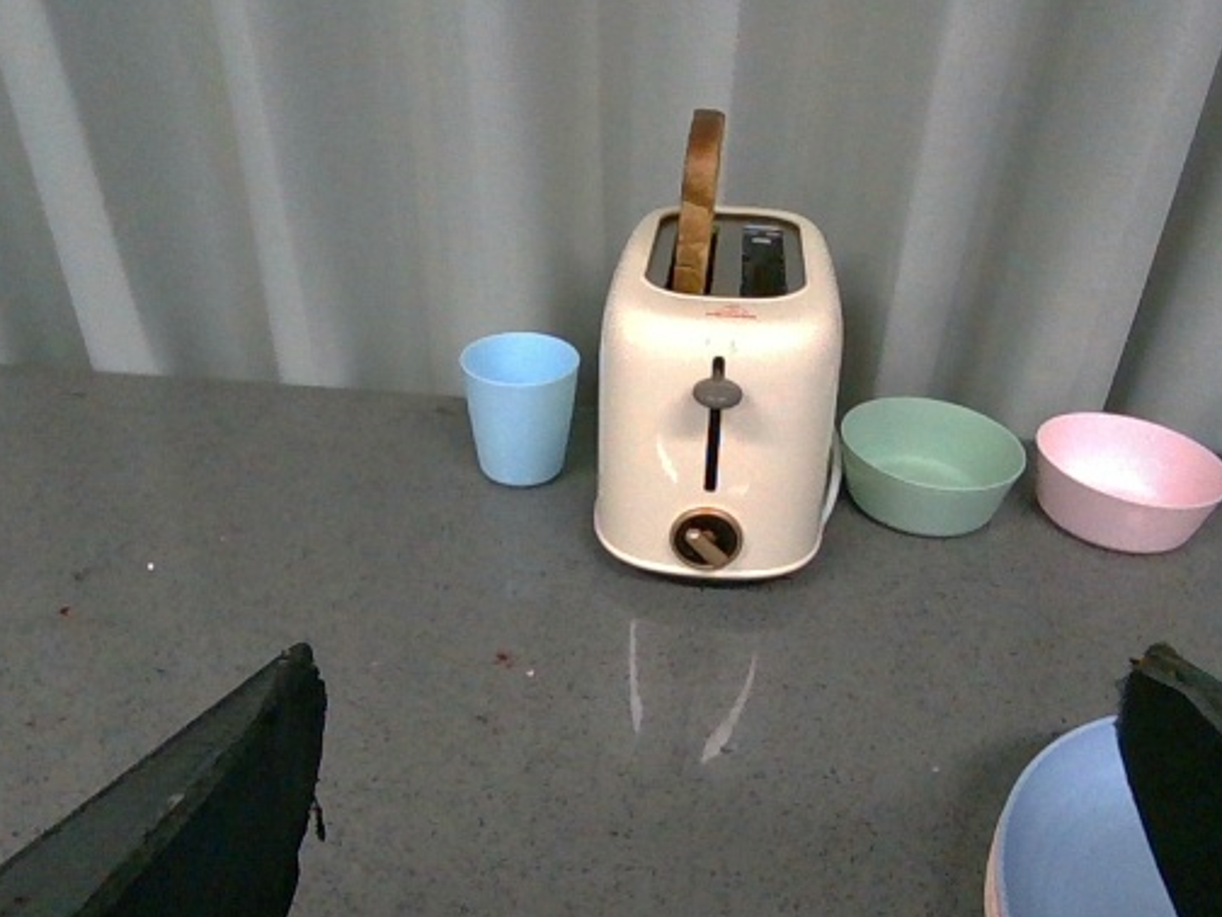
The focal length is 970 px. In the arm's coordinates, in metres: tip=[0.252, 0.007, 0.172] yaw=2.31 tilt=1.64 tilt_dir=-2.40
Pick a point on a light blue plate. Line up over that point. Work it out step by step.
Light blue plate: at (1055, 906)
Going straight down, the gripper lands: below the image
Error right in the image ≈ 0.168 m
Error up in the image ≈ 0.185 m
Image right, in the arm's axes = (cos(yaw), sin(yaw)) = (cos(2.31), sin(2.31)) = (-0.674, 0.739)
Image up, in the arm's axes = (-sin(yaw), cos(yaw)) = (-0.739, -0.674)
Move = error right × image right + error up × image up = 0.168 × (-0.674, 0.739) + 0.185 × (-0.739, -0.674) = (-0.250, -0.001) m
Target = tip + move = (0.252, 0.007) + (-0.250, -0.001) = (0.002, 0.006) m
Distance to move = √((-0.250)² + (-0.001)²) = 0.250 m
Lined up to begin with (within 0.02 m)? 0.250 ≥ 0.02, so no
